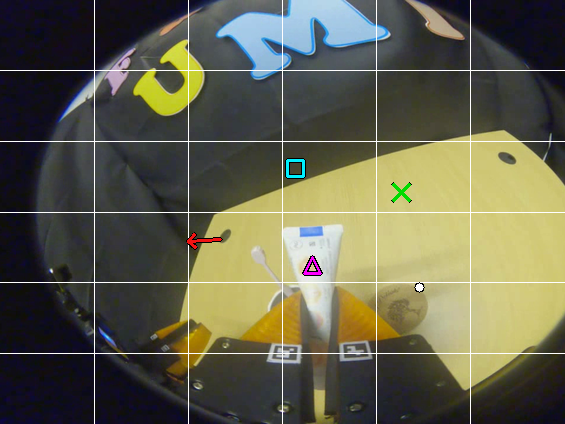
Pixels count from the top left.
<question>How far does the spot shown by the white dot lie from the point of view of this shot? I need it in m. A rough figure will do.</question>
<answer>0.21 meters</answer>
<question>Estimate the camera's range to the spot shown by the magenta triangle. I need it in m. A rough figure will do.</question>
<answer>0.12 meters</answer>
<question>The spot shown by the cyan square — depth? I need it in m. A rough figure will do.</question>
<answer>0.58 meters</answer>
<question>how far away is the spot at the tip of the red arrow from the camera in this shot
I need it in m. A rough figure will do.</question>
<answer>0.93 meters</answer>
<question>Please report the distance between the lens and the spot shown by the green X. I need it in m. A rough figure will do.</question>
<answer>0.36 meters</answer>
